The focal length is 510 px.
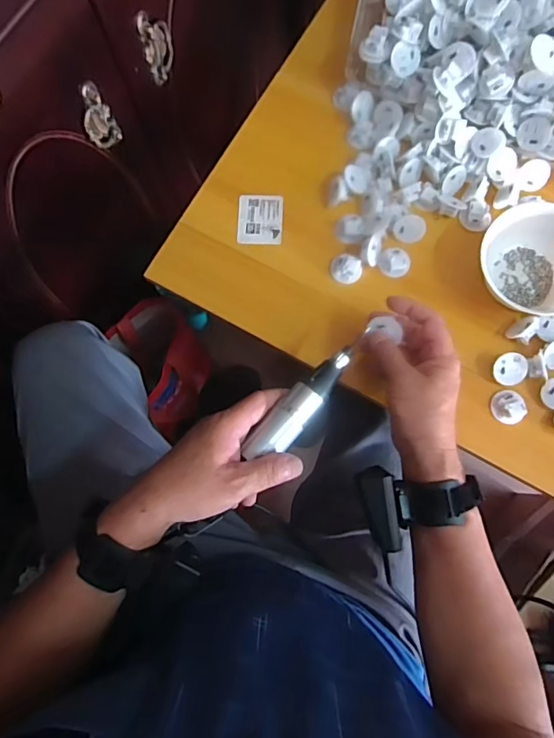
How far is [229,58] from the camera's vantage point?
728 millimetres

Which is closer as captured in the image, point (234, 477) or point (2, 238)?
point (234, 477)

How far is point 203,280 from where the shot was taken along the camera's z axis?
551 millimetres

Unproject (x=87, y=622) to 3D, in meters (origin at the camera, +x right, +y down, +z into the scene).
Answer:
(-0.146, 0.195, 0.392)

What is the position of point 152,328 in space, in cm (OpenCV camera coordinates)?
(-21.5, -7.0, 87.8)

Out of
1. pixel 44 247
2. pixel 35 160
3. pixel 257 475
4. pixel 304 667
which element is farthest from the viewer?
pixel 44 247

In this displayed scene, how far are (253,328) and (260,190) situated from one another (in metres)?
0.162

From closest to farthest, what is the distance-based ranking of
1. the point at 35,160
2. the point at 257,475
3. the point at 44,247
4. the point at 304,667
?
the point at 304,667 < the point at 257,475 < the point at 35,160 < the point at 44,247

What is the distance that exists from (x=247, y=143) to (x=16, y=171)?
24.8 cm

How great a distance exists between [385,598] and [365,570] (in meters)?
0.034

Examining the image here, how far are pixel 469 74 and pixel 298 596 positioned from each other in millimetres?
535

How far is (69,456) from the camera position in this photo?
1.808 ft

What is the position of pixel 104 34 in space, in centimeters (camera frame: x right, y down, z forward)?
(-17.4, -33.9, 51.4)

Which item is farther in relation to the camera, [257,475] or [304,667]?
[257,475]

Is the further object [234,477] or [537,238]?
[537,238]

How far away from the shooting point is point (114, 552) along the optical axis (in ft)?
1.257

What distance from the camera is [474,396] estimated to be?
0.515m

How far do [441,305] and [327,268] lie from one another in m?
0.128

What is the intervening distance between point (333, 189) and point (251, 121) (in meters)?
0.134

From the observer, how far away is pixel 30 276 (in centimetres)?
60.1

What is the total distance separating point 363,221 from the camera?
551 millimetres

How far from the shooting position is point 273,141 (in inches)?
23.17

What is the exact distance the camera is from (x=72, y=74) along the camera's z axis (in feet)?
1.645
